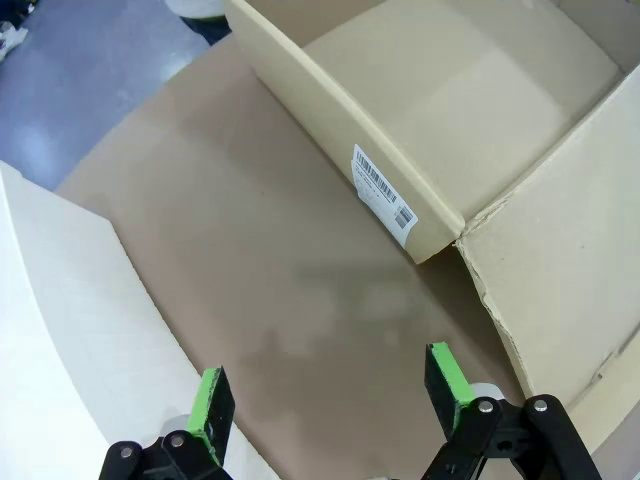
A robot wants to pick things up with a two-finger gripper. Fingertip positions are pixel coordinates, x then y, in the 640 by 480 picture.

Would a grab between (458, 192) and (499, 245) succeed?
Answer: Yes

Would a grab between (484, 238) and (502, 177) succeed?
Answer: No

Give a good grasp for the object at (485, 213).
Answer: [[485, 190], [507, 219]]

